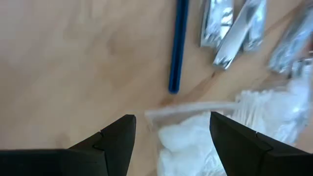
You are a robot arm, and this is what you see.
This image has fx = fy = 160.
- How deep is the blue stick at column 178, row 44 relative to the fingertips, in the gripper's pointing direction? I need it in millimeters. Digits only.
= 58
